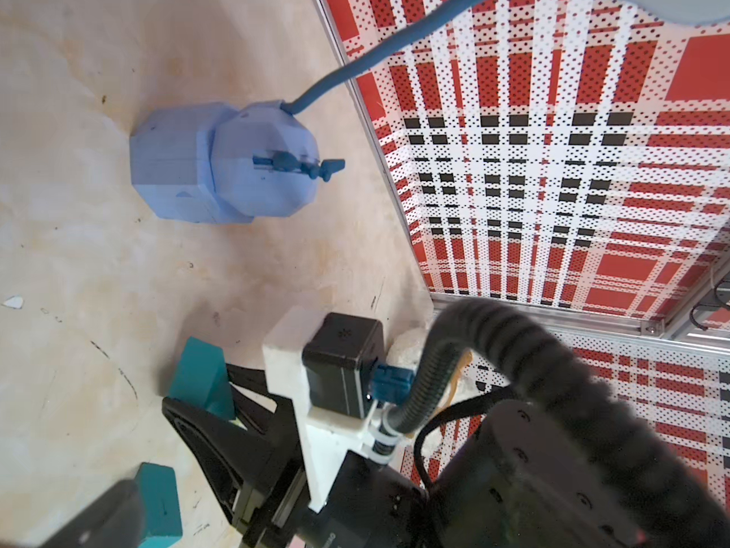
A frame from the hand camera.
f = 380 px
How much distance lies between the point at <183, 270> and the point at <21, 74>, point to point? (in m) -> 0.121 m
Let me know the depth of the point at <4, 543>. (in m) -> 0.157 m
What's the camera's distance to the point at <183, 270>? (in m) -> 0.239 m
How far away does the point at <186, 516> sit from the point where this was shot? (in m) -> 0.260 m
